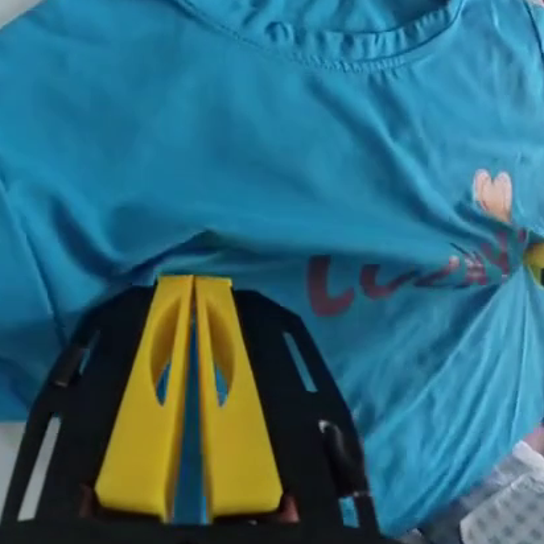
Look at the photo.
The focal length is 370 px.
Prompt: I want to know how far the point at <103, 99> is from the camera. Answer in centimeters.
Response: It's 16.1 centimeters away.

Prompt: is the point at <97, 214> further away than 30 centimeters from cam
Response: no

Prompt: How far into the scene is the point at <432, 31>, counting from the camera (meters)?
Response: 0.229 meters from the camera.

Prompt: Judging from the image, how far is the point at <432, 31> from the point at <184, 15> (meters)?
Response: 0.180 meters

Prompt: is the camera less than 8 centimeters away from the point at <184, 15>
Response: no

